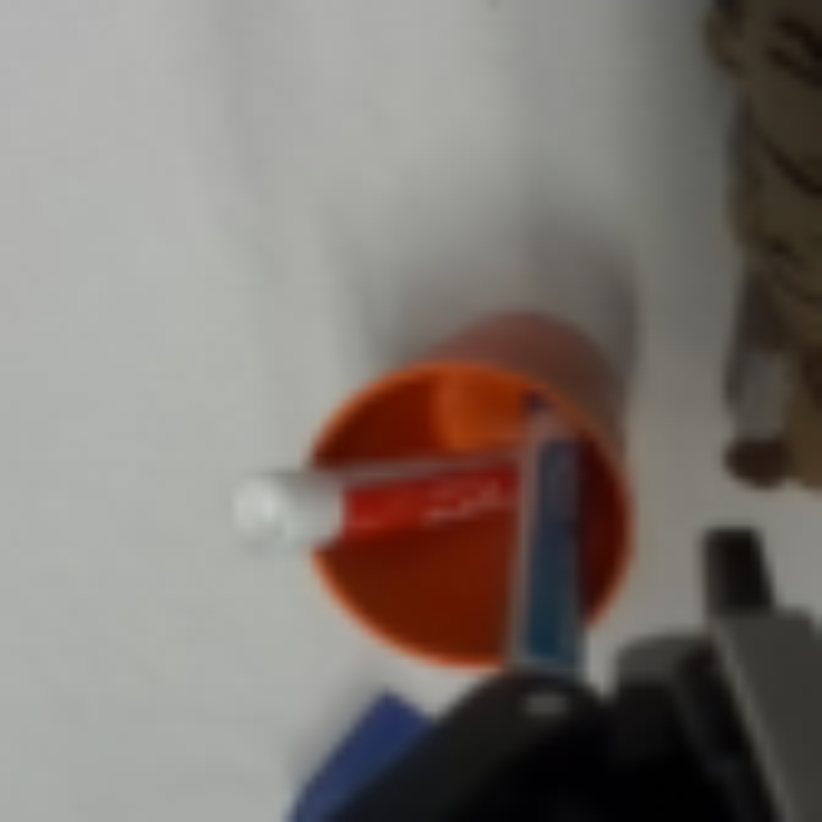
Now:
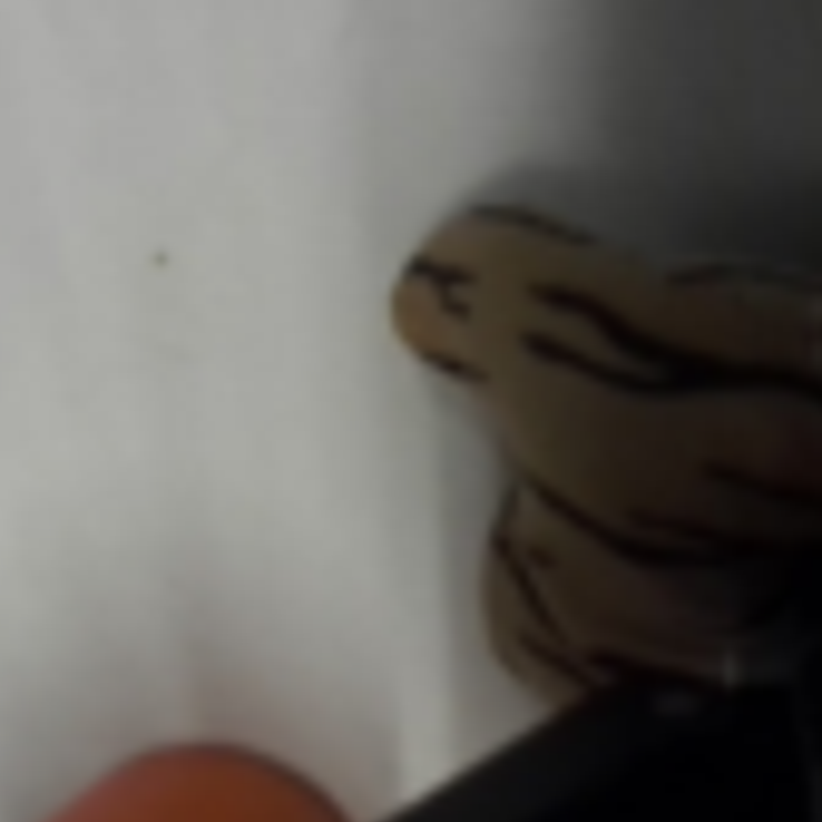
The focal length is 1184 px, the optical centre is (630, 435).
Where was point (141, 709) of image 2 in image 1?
[477, 273]
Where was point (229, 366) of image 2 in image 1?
[539, 49]
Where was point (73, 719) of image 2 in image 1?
[435, 279]
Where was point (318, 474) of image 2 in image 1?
[590, 118]
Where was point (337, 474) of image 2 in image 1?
[602, 118]
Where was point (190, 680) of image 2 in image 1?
[508, 253]
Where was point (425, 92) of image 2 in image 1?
out of view
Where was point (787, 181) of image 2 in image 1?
out of view
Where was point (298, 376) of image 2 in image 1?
[580, 55]
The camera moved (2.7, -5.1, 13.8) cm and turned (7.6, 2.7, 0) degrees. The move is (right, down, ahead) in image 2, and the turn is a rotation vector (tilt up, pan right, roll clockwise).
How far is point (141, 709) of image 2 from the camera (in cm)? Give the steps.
In image 1: (477, 273)
Lens distortion: small
Corrected for the turn = (477, 273) rotated by (-7.6, -2.7, 0) degrees = (421, 430)
Parallax in x = 421 - 141 = 280 px
Pixels from centre = 421 - 630 = -209 px
Depth = (focal length * move right - pixels from centre * move ahead) / parallax = (1184 * 2.7 - (-209) * 13.8) / 280 = (3196.8 - (-2884.2)) / 280 = 6081 / 280 = 21.7 cm
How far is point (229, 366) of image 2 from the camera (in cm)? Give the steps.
In image 1: (539, 49)
Lens distortion: small
Corrected for the turn = (539, 49) rotated by (-7.6, -2.7, 0) degrees = (487, 215)
Parallax in x = 487 - 229 = 258 px
Pixels from centre = 487 - 630 = -143 px
Depth = (focal length * move right - pixels from centre * move ahead) / parallax = (1184 * 2.7 - (-143) * 13.8) / 258 = (3196.8 - (-1973.4)) / 258 = 5170.2 / 258 = 20.0 cm
